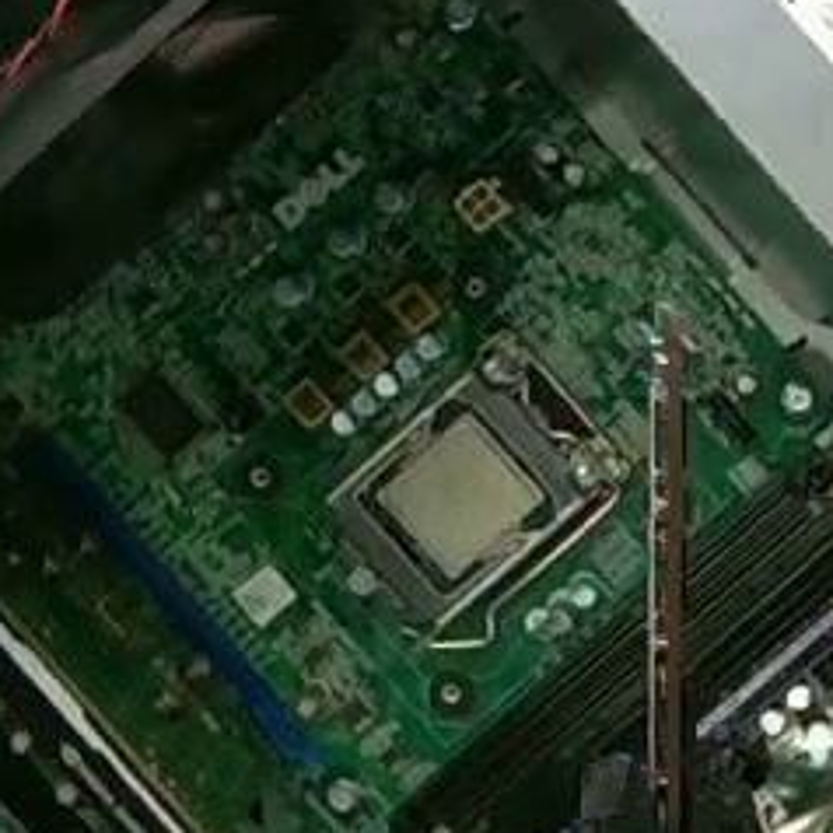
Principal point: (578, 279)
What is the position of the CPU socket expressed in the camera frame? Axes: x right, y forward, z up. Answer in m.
(-0.020, 0.353, -0.049)

